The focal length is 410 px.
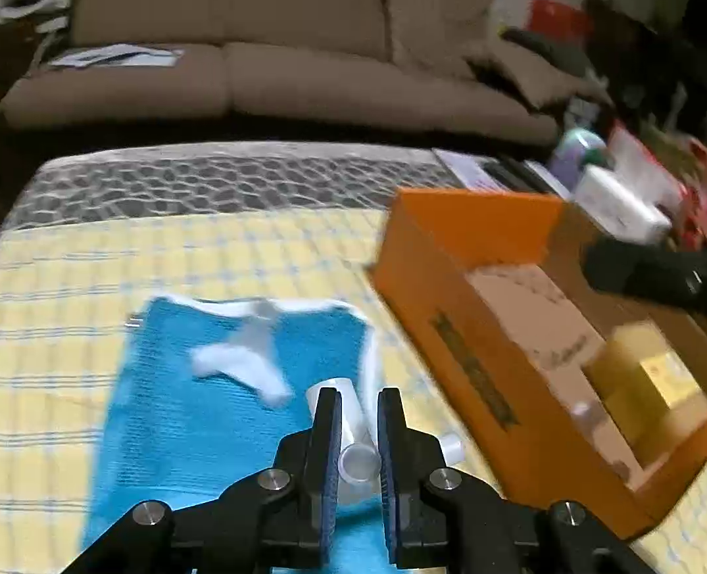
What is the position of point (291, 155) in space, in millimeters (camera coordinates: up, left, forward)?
(183, 87, 540)

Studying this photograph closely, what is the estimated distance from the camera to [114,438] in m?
0.193

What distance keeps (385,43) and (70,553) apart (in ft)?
5.663

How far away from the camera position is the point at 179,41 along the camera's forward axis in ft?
3.741

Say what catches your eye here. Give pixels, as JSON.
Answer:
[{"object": "blue mesh pouch", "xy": [204, 420]}, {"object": "white pipe fitting", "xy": [354, 452]}]

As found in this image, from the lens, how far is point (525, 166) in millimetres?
741

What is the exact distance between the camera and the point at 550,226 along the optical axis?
1.414 feet

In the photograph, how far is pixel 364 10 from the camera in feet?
4.383

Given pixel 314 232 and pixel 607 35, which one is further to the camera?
pixel 607 35

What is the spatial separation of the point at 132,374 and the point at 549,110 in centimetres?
162.9

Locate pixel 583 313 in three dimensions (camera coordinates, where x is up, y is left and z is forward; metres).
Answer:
(-0.029, -0.261, 0.410)

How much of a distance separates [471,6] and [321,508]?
1916mm

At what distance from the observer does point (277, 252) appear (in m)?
0.367

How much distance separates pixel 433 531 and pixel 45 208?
467 mm

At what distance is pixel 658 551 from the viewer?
19.9cm

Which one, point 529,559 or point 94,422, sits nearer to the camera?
point 529,559

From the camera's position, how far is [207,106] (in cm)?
86.8

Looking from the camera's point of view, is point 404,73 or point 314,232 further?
point 404,73
